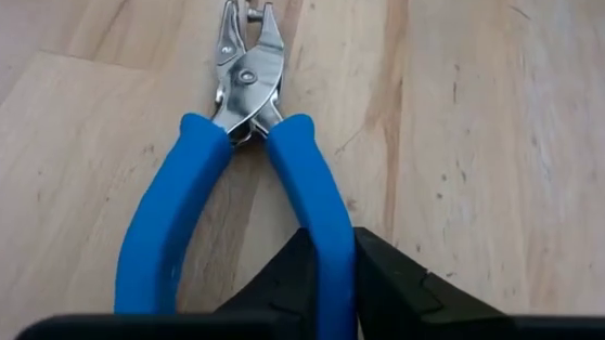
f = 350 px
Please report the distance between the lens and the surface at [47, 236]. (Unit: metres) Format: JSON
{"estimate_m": 0.097}

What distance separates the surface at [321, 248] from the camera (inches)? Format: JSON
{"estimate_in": 3.5}

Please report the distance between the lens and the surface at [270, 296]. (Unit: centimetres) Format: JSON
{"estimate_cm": 6.3}

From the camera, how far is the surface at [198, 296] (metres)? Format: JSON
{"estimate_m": 0.094}

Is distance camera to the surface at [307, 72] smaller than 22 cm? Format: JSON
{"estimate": true}

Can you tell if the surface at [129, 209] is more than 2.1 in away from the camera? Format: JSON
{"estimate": true}

